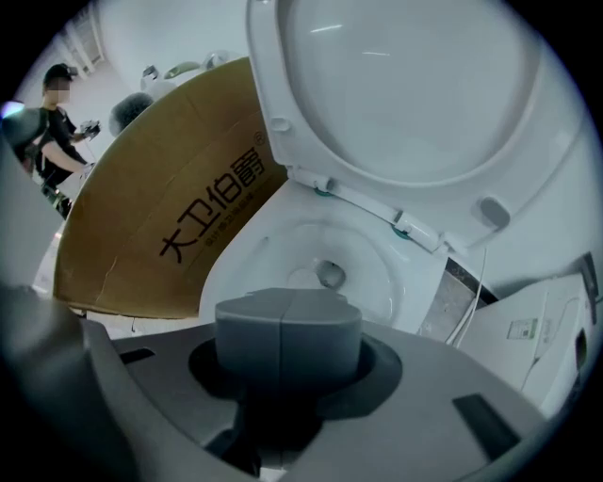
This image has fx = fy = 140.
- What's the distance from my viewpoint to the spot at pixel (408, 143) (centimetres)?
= 11.2
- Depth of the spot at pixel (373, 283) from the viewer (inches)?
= 11.2
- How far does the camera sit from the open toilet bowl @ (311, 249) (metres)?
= 0.374
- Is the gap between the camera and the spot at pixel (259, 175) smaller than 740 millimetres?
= yes
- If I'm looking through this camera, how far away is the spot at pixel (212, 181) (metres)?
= 0.268
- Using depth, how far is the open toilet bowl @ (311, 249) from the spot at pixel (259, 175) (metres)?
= 0.243
